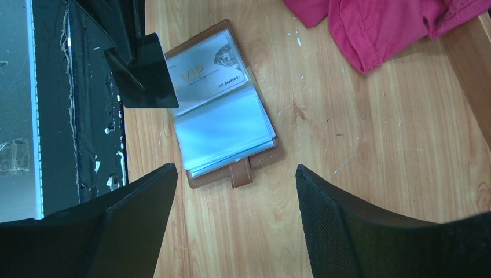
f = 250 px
Query: Please say whether the card holder at x=203, y=154 is narrow enough for gripper fingers that open to 17 centimeters. True or false?
Result: true
Query: camera frame: the location of the card holder at x=203, y=154 relative to the leather at x=237, y=170, as left/right, up/down, forward/back distances? (Unit: centimeters) Positive means right and down and forward.
Result: -3.5, -1.5, 0.6
